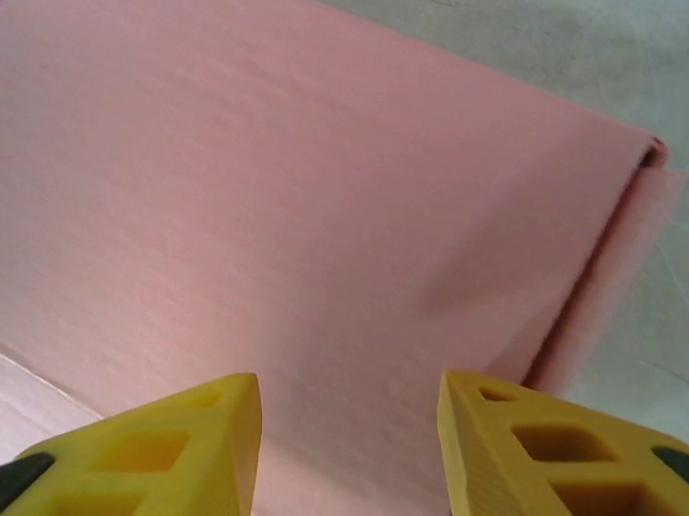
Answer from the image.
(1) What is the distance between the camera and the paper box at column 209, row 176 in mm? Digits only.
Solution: 105
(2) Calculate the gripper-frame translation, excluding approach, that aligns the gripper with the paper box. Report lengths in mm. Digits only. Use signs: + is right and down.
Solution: -29, -32
